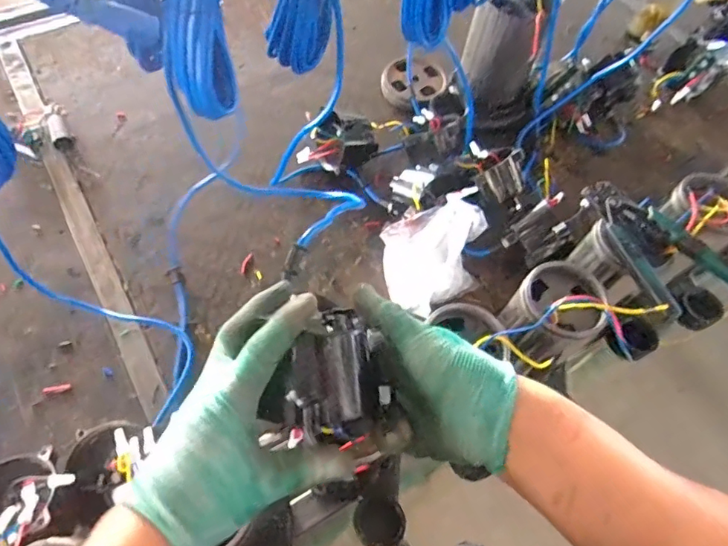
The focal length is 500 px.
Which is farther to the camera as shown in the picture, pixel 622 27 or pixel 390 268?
pixel 622 27

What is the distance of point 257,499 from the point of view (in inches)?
11.62

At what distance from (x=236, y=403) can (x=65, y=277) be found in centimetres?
53.2

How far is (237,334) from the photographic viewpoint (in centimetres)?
33.5

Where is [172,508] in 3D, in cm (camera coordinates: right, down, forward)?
(-10.7, 13.1, 27.5)

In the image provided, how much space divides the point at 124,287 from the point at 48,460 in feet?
0.93

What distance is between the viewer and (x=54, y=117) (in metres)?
0.82

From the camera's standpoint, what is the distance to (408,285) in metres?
0.70

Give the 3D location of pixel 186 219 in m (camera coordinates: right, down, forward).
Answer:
(-0.259, -0.078, 0.720)

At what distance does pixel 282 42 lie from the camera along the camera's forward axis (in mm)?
499

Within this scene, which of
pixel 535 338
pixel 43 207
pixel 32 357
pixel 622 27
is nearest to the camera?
pixel 535 338

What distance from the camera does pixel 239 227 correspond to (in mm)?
721

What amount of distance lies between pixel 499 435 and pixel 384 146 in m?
0.56

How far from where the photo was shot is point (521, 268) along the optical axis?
71.9cm

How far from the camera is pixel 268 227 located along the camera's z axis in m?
0.74

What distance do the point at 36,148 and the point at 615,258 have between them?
0.85 meters

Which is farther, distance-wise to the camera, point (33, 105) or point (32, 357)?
point (33, 105)

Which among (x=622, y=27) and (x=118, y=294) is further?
(x=622, y=27)

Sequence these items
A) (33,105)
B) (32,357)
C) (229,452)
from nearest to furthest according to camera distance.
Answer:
1. (229,452)
2. (32,357)
3. (33,105)

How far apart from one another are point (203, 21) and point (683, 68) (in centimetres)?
91.8

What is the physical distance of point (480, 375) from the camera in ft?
1.10

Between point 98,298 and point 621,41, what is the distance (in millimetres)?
1083

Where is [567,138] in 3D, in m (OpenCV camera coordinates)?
(0.345, -0.229, 0.877)
